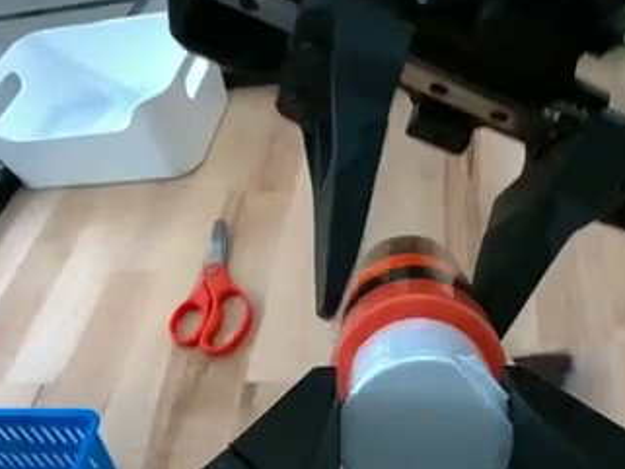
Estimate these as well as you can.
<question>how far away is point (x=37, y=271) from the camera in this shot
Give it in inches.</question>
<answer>20.0</answer>
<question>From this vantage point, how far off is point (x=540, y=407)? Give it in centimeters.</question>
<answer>8.3</answer>
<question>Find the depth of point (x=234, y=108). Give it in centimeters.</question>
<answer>60.4</answer>
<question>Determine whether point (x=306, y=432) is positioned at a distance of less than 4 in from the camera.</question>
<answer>yes</answer>
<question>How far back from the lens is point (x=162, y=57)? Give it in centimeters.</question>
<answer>60.1</answer>
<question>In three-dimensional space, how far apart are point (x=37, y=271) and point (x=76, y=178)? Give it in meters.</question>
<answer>0.096</answer>
